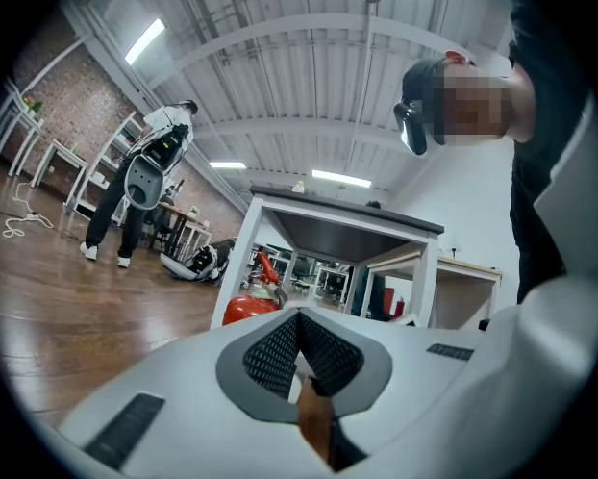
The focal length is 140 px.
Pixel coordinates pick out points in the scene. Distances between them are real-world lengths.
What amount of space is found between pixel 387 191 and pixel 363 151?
5.052 ft

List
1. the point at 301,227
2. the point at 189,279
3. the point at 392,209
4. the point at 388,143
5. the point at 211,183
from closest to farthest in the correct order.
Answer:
1. the point at 301,227
2. the point at 189,279
3. the point at 388,143
4. the point at 392,209
5. the point at 211,183

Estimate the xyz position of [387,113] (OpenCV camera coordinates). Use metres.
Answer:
(1.430, -2.019, 1.647)

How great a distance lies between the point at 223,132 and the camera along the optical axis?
2.522 metres

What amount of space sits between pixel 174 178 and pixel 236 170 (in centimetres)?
191.8

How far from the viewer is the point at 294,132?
7.451 feet

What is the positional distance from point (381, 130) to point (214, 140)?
3957 millimetres

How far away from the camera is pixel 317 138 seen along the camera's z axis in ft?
8.654

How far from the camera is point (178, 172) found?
10.510 ft

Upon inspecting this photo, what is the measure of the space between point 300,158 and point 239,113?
68.55 inches

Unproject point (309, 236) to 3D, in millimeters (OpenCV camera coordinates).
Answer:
(71, -24, 1015)

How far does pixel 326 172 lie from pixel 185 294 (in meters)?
2.917

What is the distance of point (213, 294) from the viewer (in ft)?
4.293

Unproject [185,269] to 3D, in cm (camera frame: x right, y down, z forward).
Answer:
(-116.2, 31.6, 125.3)

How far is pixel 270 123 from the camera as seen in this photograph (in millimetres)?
2254

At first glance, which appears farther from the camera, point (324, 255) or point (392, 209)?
point (392, 209)

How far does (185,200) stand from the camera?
12.224ft

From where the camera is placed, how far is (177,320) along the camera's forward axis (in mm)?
613

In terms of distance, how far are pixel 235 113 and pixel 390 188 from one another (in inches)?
161.49

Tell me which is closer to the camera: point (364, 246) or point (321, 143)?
point (364, 246)

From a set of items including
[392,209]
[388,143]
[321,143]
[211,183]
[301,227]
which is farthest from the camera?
[211,183]

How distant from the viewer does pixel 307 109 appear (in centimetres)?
201.6

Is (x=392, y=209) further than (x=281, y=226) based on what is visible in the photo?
Yes
